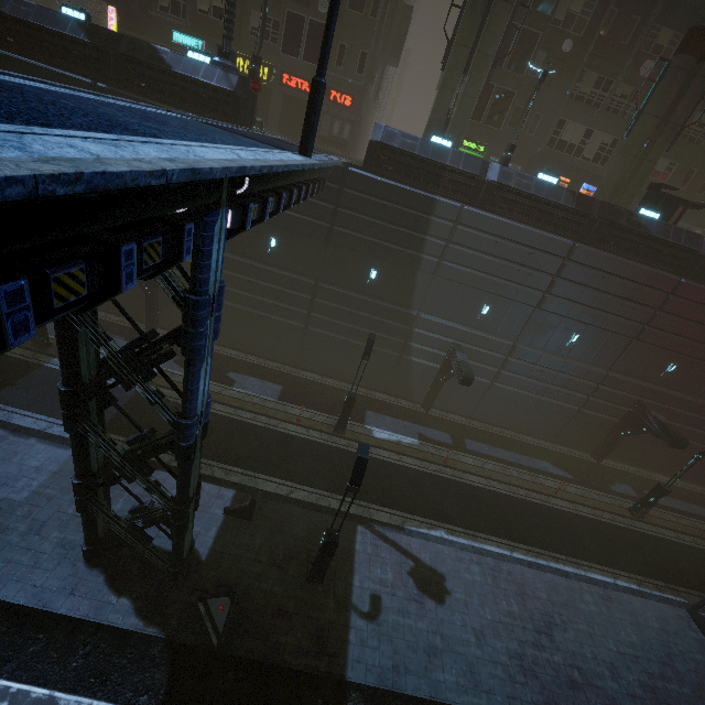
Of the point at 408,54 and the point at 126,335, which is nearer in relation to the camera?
the point at 126,335

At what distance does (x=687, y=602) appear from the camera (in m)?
15.9

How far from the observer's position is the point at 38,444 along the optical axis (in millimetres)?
13391

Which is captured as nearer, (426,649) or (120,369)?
(120,369)

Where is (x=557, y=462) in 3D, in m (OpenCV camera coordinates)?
(12.90, 6.88, 22.14)

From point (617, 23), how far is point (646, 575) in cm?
3140

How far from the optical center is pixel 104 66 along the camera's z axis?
16062mm

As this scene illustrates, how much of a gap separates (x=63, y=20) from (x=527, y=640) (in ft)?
104

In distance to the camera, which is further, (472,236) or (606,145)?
(606,145)

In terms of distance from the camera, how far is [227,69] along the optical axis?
1628 cm

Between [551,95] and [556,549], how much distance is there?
27.8 metres

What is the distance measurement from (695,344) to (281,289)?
23.4 meters

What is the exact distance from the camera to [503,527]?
54.1 ft

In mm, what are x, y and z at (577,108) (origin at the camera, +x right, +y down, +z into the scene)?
(15347, -16623, 24016)

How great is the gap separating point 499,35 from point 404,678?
2691 cm

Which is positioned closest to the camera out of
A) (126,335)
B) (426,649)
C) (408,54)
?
(426,649)

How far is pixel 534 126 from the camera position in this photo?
976 inches

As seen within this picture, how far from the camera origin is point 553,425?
76.4ft

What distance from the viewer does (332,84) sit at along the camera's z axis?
80.6 feet

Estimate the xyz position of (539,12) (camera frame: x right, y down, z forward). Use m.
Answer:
(10.99, -20.00, 20.75)

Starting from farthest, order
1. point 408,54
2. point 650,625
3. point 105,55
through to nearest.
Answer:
1. point 408,54
2. point 105,55
3. point 650,625

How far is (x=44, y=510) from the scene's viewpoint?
455 inches

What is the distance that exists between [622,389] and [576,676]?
1557 cm
